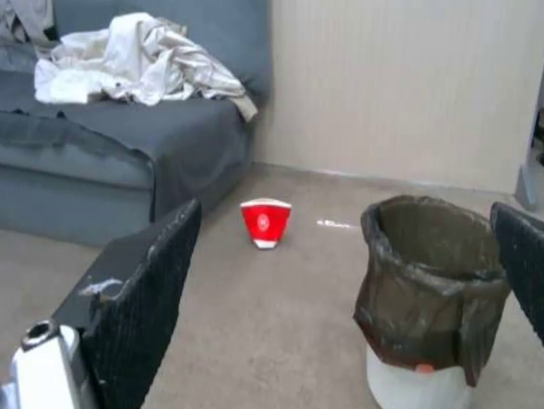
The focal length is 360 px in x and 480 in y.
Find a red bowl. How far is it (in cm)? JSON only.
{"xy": [266, 221], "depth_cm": 103.3}
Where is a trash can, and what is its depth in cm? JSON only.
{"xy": [428, 311], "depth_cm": 51.8}
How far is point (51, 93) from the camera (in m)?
1.048
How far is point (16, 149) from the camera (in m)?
0.930
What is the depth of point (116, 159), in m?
0.868
